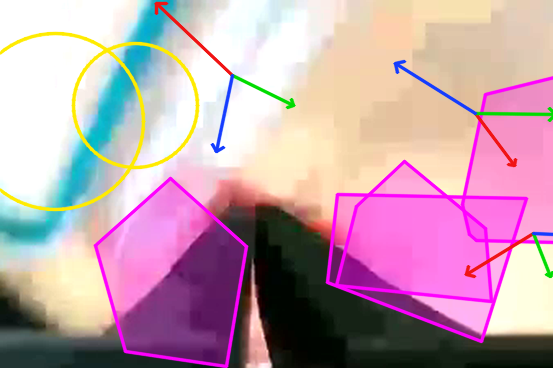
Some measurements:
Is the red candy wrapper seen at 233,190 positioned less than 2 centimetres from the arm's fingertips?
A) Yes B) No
B
